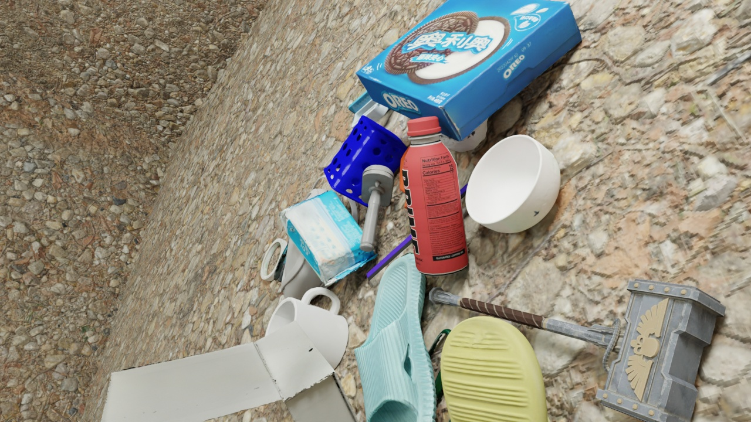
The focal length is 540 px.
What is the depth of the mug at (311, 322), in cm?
79.3
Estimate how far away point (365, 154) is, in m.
0.829
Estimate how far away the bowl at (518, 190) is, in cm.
57.6
